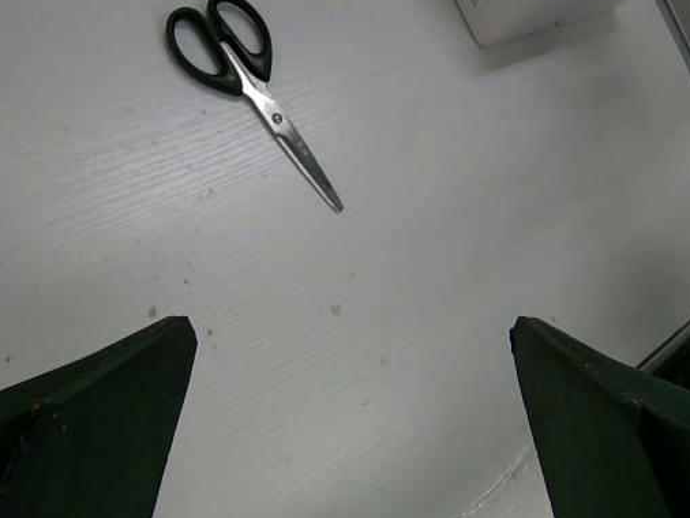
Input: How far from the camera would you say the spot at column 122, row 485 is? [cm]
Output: 11.0 centimetres
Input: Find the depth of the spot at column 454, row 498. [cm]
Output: 34.3 centimetres
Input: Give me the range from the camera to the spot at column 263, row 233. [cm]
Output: 33.2 centimetres
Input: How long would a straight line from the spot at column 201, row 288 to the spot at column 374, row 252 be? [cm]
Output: 11.4 centimetres
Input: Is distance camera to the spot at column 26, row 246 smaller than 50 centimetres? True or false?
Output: true
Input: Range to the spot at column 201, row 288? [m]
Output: 0.312 metres
